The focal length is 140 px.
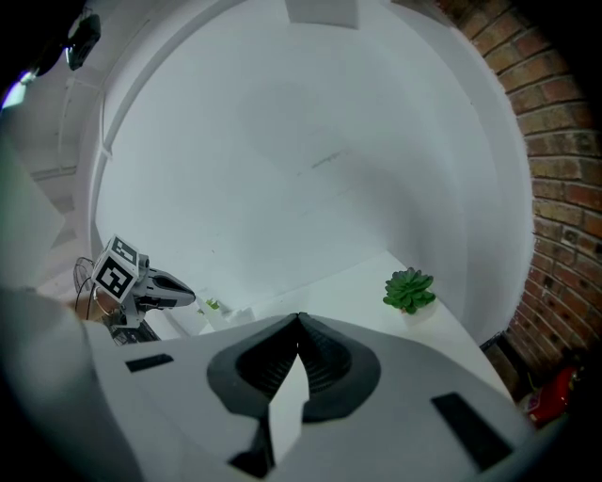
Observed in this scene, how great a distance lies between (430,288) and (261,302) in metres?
0.494

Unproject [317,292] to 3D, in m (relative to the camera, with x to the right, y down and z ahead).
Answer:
(0.047, 0.139, 0.383)

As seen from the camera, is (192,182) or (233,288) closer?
(192,182)

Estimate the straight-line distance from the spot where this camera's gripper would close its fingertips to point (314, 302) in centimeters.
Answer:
26.7

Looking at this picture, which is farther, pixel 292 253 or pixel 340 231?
pixel 292 253

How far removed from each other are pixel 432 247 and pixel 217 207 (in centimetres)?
69.2

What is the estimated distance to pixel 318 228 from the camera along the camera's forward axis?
0.390 metres

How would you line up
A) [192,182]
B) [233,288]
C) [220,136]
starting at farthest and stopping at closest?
1. [233,288]
2. [192,182]
3. [220,136]

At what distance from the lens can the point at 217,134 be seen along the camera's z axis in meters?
0.340

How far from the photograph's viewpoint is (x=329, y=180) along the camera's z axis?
1.141ft

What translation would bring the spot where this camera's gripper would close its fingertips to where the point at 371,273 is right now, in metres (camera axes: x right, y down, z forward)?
(0.184, 0.025, 0.227)

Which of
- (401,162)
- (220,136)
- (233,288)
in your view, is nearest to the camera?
(401,162)

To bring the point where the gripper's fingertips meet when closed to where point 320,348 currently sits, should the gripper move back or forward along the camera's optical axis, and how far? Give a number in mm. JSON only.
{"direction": "back", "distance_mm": 29}

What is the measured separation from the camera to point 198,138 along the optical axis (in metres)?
0.347

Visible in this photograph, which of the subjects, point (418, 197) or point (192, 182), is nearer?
point (418, 197)

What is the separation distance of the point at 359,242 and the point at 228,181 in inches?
16.84

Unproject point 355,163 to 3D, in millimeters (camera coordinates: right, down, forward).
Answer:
(140, -204, 325)

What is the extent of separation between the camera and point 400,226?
0.353 meters

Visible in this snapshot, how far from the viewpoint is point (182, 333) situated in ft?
2.388

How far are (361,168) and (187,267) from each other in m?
0.731

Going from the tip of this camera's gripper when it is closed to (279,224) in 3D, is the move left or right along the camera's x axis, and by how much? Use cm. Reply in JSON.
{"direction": "left", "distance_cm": 5.3}

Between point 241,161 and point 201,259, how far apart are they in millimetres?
387

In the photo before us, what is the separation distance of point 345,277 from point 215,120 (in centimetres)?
61.9

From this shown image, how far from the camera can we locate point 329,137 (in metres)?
0.314

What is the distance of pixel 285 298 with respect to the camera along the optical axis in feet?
1.425

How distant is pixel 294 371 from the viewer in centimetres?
19.4

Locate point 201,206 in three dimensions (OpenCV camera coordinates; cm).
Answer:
(-33.6, -12.2, 41.9)
